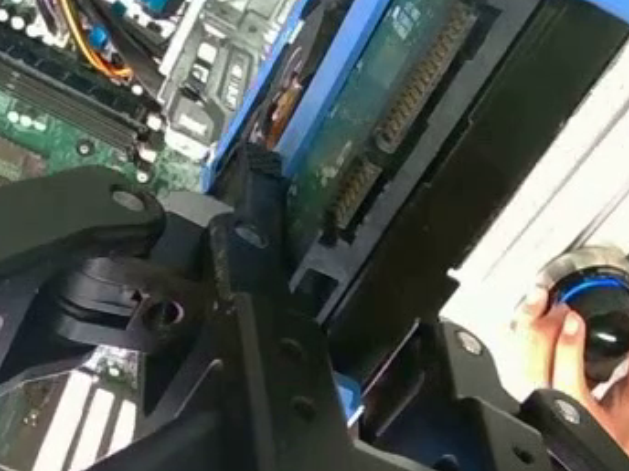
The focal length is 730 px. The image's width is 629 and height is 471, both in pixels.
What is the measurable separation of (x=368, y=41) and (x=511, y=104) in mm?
37

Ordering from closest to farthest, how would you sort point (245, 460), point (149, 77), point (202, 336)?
point (245, 460)
point (202, 336)
point (149, 77)

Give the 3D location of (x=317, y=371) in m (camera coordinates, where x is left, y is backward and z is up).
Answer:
(0.000, -0.087, -0.016)

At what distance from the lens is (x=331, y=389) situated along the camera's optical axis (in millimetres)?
85

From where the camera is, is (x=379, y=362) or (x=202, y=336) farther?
(x=379, y=362)

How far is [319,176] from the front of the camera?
132 millimetres

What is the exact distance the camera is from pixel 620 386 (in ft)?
1.694

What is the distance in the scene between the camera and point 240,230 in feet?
0.394

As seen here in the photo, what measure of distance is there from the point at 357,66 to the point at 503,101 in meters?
0.036

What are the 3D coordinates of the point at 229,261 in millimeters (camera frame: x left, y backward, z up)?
(13, -110, -4)

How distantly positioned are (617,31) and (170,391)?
0.081 metres

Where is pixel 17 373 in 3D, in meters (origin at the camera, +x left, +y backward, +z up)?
(0.042, -0.099, -0.019)

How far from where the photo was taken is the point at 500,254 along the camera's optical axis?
0.510 m

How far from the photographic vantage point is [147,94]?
415mm

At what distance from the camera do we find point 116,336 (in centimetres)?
10.6

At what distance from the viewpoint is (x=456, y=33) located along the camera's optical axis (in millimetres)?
107

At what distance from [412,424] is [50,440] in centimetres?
42.5

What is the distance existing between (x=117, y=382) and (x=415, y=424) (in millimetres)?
461

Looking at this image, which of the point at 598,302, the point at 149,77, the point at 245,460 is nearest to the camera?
the point at 245,460

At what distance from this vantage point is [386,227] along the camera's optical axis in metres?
0.118

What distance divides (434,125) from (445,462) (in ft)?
0.162

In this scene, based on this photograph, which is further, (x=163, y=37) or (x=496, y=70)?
(x=163, y=37)

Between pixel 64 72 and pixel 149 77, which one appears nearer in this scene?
pixel 149 77
